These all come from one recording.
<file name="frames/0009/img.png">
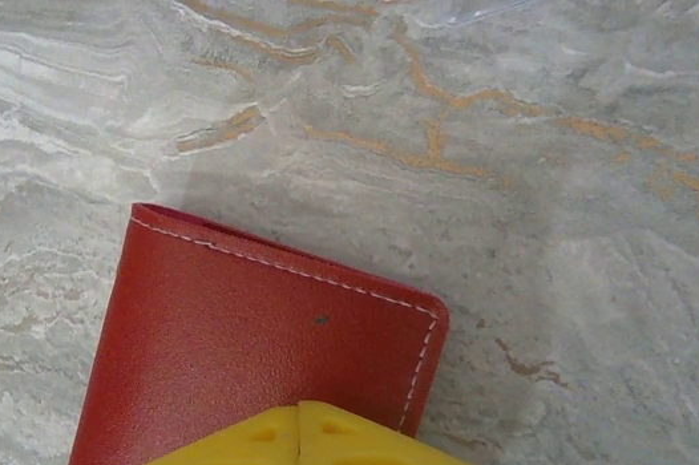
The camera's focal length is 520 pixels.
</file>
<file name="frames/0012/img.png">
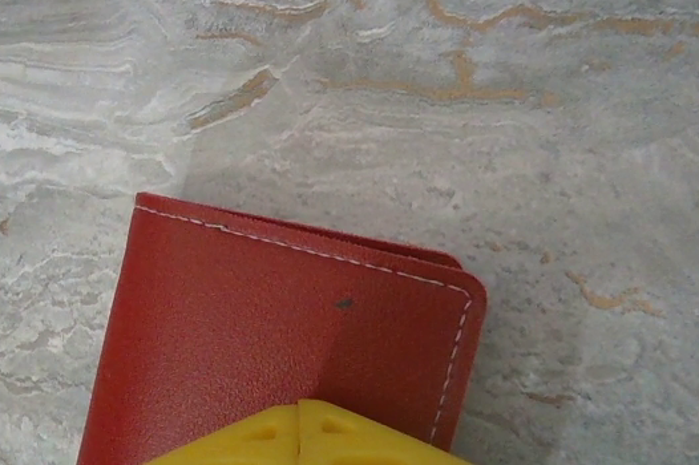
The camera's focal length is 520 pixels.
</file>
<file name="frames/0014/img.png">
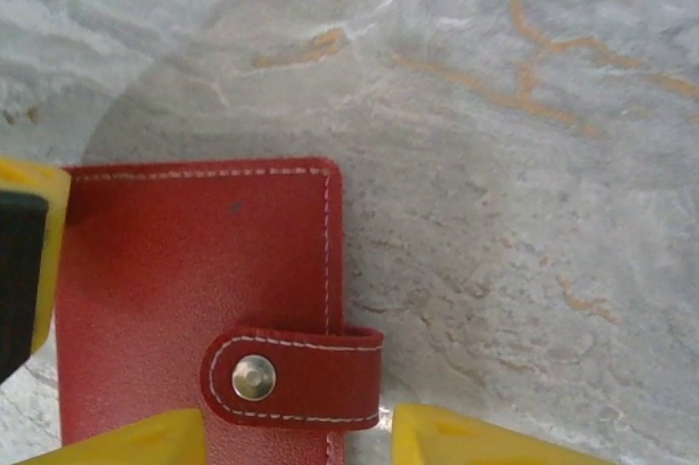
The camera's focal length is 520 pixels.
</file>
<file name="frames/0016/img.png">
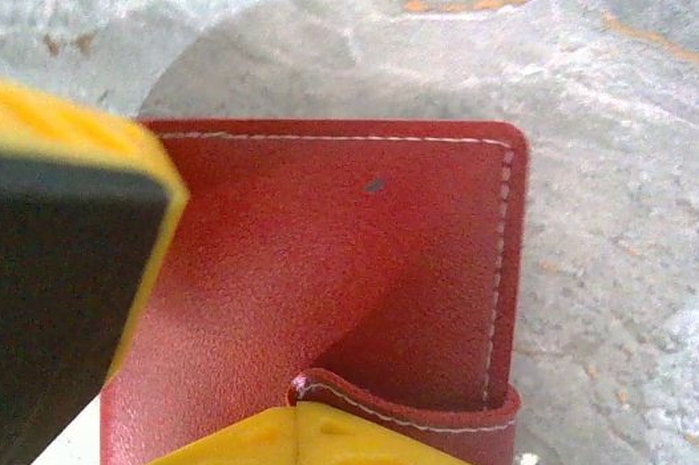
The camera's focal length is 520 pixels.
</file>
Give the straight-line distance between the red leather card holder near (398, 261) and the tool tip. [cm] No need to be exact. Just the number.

4

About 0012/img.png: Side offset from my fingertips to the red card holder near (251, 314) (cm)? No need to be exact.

left by 1

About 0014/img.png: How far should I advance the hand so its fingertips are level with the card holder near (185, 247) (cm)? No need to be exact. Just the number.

4

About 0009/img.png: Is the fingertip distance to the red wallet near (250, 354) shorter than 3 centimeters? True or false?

True.

